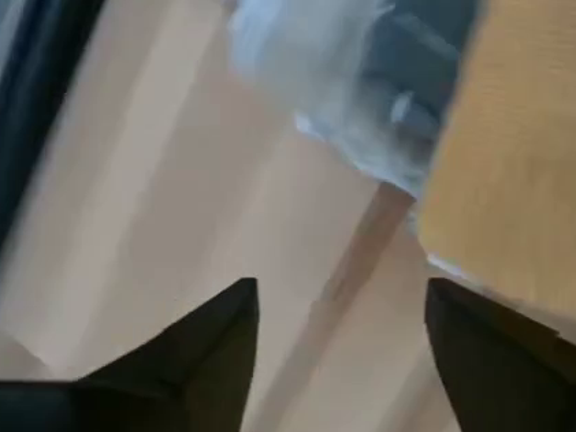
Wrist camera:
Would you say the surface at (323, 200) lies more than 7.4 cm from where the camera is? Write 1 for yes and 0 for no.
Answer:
1
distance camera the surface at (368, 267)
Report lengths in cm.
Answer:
17.4 cm
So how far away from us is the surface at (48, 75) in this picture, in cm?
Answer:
19.6 cm
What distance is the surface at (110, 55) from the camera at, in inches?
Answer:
7.8 in
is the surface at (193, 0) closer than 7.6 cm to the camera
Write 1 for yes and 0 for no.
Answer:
0
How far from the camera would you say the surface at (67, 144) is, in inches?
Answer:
8.1 in
